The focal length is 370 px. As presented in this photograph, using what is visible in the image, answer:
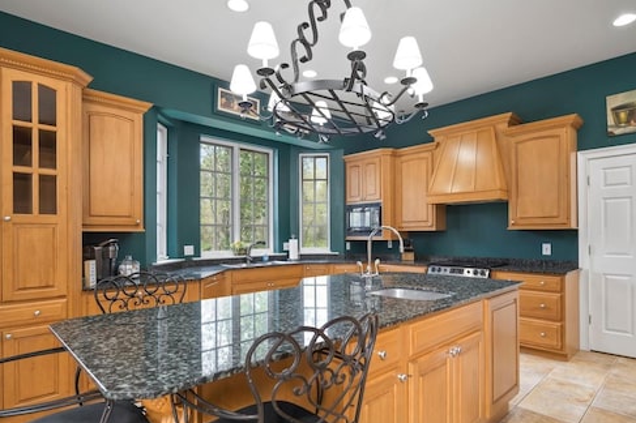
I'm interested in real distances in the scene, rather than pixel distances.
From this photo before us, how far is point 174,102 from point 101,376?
10.9 ft

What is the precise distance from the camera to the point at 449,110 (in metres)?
5.17

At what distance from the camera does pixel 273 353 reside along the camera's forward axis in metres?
0.95

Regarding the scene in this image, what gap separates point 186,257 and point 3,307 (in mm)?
2077

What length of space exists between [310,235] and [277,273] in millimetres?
1256

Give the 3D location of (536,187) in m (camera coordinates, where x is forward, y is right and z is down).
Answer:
(4.05, 2.37, -0.25)

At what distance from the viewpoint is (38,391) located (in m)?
2.40

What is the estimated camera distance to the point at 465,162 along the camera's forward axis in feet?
14.7

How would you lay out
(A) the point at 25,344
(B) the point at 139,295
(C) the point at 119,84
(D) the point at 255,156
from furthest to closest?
1. (D) the point at 255,156
2. (C) the point at 119,84
3. (B) the point at 139,295
4. (A) the point at 25,344

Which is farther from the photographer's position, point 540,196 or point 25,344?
point 540,196

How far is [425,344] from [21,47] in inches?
142

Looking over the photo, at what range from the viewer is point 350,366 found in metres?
1.08

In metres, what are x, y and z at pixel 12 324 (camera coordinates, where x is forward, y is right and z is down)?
(2.34, -1.91, 0.71)

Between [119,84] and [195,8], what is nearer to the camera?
[195,8]

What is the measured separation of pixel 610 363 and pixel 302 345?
3738 mm

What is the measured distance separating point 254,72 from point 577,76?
3462 mm

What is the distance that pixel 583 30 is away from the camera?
3.28 m

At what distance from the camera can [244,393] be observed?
4.13 feet

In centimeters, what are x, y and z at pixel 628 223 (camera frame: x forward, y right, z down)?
(363, 306, 13)

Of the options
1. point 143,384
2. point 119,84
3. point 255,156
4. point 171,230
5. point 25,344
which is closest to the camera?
point 143,384

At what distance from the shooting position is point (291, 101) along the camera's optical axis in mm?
2174

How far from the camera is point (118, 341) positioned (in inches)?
51.7
